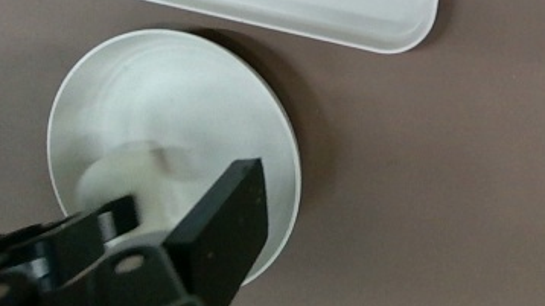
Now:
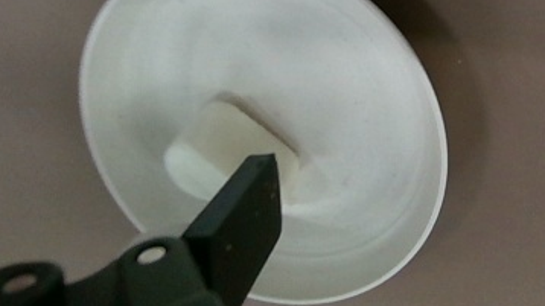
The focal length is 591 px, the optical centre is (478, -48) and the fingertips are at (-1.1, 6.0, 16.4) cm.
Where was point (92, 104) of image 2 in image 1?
[54, 139]
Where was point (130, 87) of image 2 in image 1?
[83, 128]
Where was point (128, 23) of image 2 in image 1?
[86, 83]
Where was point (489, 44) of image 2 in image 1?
[335, 100]
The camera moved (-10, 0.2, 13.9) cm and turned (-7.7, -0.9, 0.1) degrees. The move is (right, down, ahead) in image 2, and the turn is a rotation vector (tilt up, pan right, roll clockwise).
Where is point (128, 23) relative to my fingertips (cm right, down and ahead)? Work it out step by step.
In image 1: (86, 83)
Lens distortion: small, but the parallax is too slight for a reliable depth
Depth by eye ≈ 30.4 cm
Right of the camera ≈ -18.2 cm
Down from the camera ≈ 3.7 cm
Offset = (right, down, depth) − fingertips = (-18.2, 3.7, 30.4) − (-1.1, 6.0, 16.4) = (-17.1, -2.3, 14.0) cm
Between the fingers? no
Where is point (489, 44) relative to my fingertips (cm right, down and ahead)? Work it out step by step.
In image 1: (335, 100)
Lens distortion: small
With the camera's turn undone = (335, 100) rotated by (7.7, 0.9, -0.1) degrees = (348, 18)
Shift in x = 348 − 489 = -141 px
Pixels from centre = 348 − 478 = -130 px
Depth = (focal length × move right − pixels from centre × move ahead) ÷ shift = (591 × (-10) − (-130) × 13.9) ÷ (-141) = (-5910 − (-1807)) ÷ (-141) = -4103 ÷ (-141) = 29.1 cm
Right of the camera = (x − centre x) × depth ÷ focal length = (489 − 478) × 29.1 ÷ 591 = 0.5 cm
Down from the camera = (y − centre y) × depth ÷ focal length = (44 − (-48)) × 29.1 ÷ 591 = 4.5 cm
Offset = (right, down, depth) − fingertips = (0.5, 4.5, 29.1) − (-1.1, 6.0, 16.4) = (1.6, -1.5, 12.7) cm
Between the fingers? no
